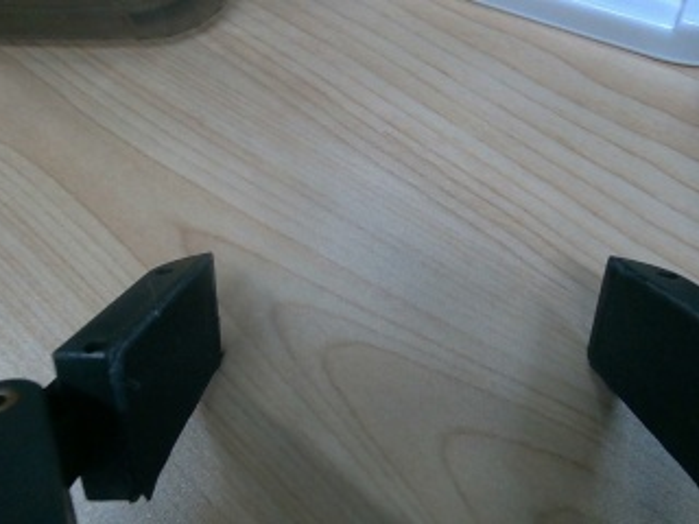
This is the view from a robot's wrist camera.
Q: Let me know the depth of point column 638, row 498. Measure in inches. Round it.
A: 3 inches
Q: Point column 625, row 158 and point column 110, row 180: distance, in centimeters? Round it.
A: 14 centimeters
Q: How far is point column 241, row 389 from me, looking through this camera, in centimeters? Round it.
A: 10 centimeters
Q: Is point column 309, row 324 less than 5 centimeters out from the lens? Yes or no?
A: no
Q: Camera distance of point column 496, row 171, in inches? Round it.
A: 5 inches
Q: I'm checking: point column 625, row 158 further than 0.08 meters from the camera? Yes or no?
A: yes
